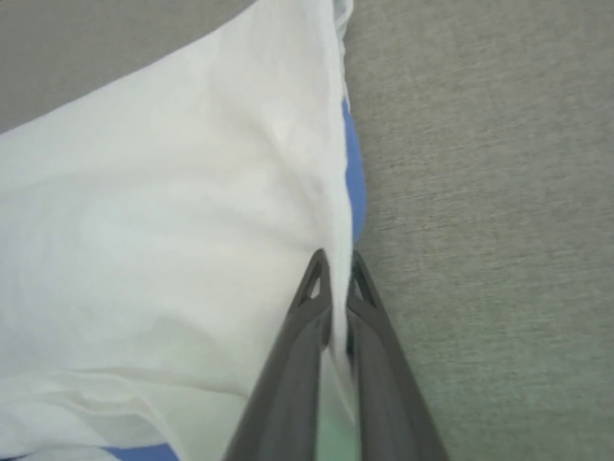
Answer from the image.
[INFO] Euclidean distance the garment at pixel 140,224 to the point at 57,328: 7.1 cm
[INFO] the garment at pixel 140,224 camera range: 15.2 cm
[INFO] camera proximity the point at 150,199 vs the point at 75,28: the point at 150,199
